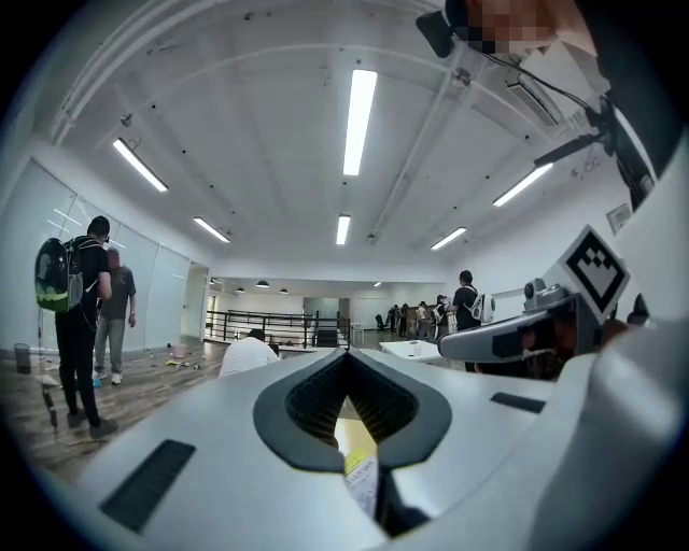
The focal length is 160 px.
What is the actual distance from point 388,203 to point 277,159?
2.439 metres

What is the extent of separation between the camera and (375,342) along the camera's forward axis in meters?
4.902

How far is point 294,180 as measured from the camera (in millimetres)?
2992

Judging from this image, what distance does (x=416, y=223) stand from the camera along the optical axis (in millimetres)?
4094

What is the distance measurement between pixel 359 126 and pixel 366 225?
10.537 ft

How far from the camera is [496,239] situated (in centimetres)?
362.3

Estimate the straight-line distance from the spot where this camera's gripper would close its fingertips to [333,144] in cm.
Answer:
302.4

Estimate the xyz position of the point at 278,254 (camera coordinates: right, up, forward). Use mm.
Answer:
(-2173, 582, 4977)

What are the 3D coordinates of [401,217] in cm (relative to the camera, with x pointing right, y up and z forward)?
(140.5, 140.6, 394.3)

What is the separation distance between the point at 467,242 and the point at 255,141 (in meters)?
6.216

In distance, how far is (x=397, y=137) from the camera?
6.476 feet

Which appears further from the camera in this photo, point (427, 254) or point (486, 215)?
point (427, 254)

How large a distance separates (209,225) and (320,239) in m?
3.154

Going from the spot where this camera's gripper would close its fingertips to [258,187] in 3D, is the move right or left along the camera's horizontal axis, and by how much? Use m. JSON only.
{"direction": "left", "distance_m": 1.934}

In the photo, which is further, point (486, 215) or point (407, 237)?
point (407, 237)

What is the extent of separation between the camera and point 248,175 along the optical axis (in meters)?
2.755

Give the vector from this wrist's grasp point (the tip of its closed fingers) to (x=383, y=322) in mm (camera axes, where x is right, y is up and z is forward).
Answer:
(1284, -1657, 5270)

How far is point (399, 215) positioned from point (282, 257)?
144.77 inches

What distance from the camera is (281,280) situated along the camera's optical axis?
5.292 meters

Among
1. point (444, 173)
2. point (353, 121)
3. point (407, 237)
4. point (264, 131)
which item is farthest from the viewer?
point (407, 237)

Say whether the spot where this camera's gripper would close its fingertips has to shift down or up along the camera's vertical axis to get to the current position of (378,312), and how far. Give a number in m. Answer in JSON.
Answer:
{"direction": "down", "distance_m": 1.322}

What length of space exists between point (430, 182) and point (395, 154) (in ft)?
3.143

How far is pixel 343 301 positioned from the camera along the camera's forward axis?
543.9 cm

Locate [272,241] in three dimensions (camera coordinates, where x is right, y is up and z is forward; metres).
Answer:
(-2.397, 1.019, 5.021)

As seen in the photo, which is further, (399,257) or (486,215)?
(399,257)

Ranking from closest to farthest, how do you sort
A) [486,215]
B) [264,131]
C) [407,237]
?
[264,131], [486,215], [407,237]

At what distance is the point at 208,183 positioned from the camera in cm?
273.1
